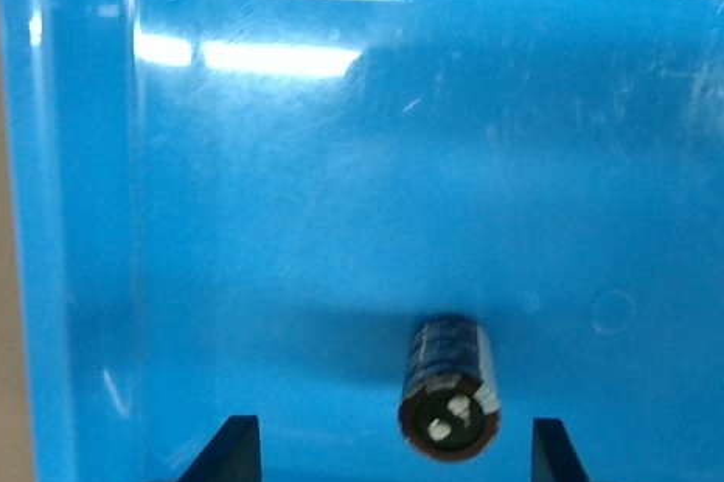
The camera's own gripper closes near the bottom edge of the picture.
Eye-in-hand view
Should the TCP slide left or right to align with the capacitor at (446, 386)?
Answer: Right.
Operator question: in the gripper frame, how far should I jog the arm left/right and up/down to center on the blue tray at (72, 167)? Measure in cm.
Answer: Left: 10.1cm, up: 8.1cm.
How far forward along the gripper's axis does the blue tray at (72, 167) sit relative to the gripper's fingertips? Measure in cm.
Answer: Approximately 2.8cm.
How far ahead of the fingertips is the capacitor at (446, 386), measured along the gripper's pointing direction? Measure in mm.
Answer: Approximately 11mm.
